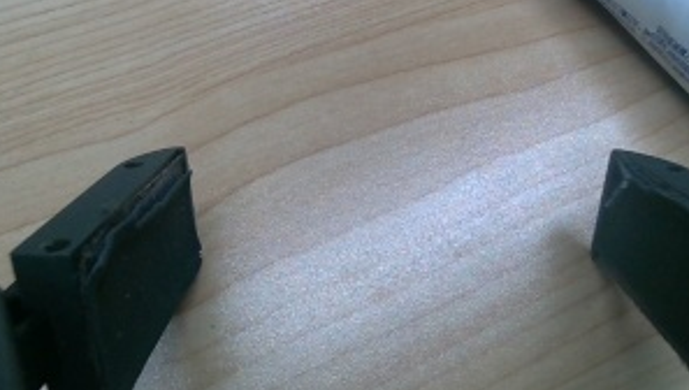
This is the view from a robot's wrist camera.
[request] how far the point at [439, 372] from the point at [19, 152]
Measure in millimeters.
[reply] ~103 mm
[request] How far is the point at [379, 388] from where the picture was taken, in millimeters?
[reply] 95 mm.
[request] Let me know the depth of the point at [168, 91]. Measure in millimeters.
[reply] It's about 121 mm away.
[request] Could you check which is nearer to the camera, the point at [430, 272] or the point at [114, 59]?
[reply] It looks like the point at [430, 272] is nearer.
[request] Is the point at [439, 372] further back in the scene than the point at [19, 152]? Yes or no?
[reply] no
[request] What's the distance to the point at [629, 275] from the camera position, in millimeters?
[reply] The camera is 84 mm from the point at [629, 275].
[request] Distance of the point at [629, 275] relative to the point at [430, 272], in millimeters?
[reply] I'd say 37 mm.
